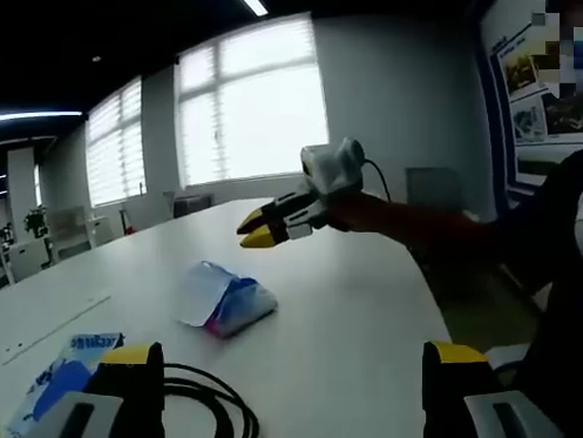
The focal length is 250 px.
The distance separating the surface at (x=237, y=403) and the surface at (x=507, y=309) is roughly 1859 millimeters.
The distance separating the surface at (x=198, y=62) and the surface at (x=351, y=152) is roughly 3128 millimeters.
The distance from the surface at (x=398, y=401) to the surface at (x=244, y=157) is 2581 millimeters.
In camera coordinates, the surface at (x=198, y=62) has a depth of 2488 millimeters.
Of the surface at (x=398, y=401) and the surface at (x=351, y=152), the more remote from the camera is the surface at (x=351, y=152).
